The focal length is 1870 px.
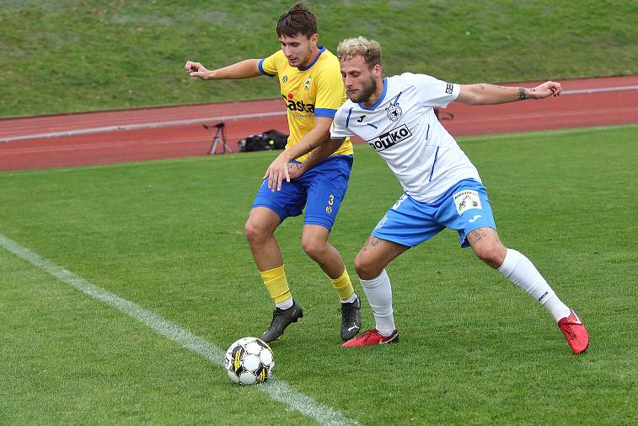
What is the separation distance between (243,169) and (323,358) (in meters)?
22.2

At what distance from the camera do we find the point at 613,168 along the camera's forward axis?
27.8 meters

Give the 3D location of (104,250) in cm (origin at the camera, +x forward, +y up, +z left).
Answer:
(1983, -39, 227)

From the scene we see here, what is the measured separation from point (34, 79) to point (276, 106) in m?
11.2

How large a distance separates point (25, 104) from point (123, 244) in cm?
4508

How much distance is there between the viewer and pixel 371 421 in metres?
8.92

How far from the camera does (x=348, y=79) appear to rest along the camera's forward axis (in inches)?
429

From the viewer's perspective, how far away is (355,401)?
953cm

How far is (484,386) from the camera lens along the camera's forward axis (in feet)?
32.0

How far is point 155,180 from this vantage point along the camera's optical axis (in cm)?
3184

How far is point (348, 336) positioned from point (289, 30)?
2.08 meters

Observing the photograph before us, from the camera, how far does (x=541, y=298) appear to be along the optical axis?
36.0 feet

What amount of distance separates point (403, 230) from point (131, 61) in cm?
6281

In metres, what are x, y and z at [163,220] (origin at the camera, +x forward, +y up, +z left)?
(23.54, -0.10, 1.97)

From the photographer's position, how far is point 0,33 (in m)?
74.9

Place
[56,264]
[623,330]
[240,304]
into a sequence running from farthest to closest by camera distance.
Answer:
[56,264]
[240,304]
[623,330]

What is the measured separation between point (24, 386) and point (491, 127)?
35.9 metres

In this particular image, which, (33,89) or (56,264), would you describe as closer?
(56,264)

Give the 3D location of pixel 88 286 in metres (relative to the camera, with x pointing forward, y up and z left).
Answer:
(16.31, -0.64, 2.01)

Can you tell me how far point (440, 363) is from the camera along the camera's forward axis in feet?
35.3

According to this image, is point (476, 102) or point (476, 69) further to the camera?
point (476, 69)

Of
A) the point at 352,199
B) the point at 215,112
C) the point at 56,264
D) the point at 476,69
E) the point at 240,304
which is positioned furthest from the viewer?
the point at 476,69

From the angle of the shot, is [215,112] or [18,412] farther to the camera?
[215,112]
